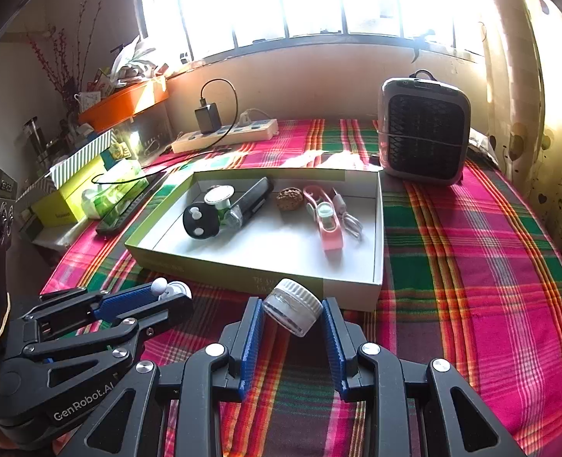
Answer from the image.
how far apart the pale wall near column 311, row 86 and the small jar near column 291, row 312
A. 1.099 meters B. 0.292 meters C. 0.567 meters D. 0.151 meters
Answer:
C. 0.567 meters
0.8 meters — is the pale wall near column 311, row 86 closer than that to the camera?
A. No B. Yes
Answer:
B. Yes
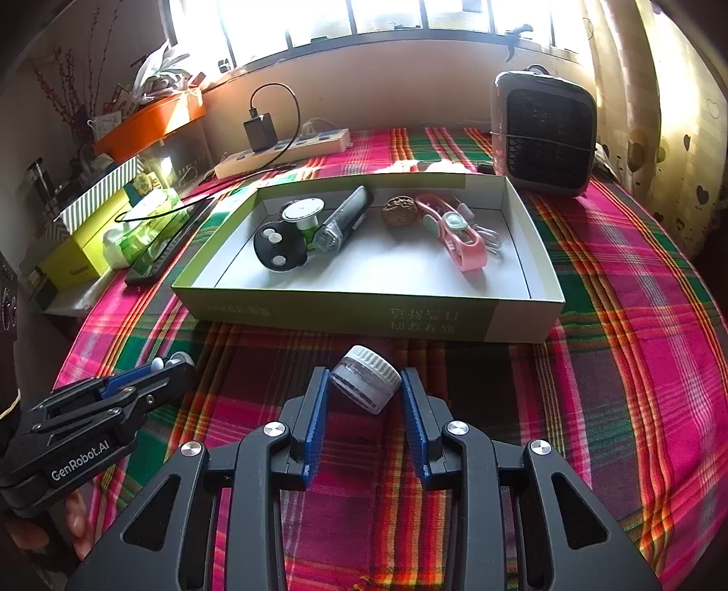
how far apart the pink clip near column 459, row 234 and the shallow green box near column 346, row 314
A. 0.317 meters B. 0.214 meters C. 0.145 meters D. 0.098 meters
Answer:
D. 0.098 meters
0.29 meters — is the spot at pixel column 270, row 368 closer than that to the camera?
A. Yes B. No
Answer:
A. Yes
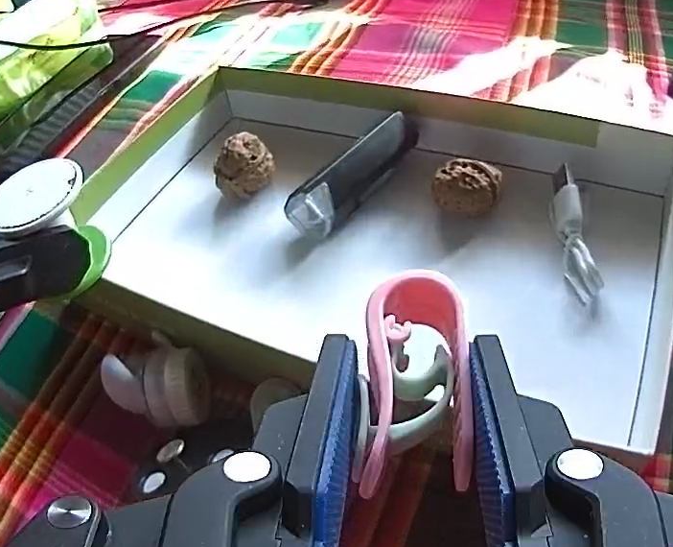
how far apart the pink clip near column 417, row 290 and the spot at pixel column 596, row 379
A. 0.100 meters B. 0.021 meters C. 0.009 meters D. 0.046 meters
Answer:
A. 0.100 meters
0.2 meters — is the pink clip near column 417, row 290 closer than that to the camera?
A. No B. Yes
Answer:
B. Yes
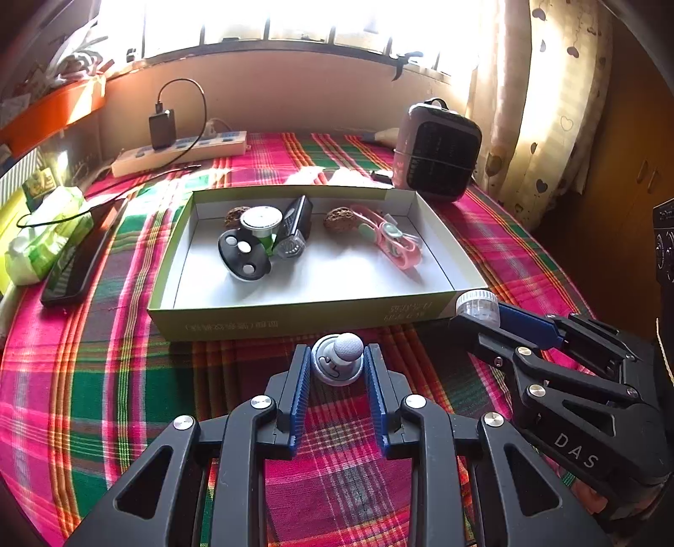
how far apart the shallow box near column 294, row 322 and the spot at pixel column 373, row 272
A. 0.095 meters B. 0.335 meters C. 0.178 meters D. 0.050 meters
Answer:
A. 0.095 meters
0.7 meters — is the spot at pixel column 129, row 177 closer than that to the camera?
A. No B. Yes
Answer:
B. Yes
